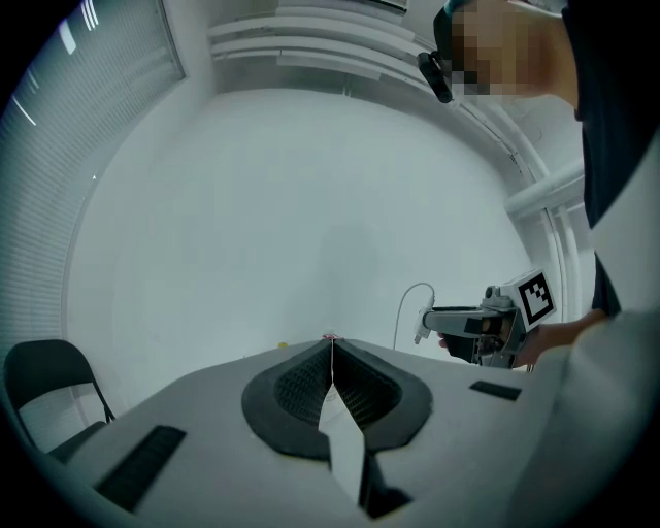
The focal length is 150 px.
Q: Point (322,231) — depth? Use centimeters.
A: 59.6 centimeters
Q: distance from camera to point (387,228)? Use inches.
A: 25.6 inches
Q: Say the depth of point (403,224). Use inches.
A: 26.5 inches
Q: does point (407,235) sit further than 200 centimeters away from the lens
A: no
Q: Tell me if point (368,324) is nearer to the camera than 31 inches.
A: yes
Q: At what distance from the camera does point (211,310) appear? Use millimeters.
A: 462 millimeters
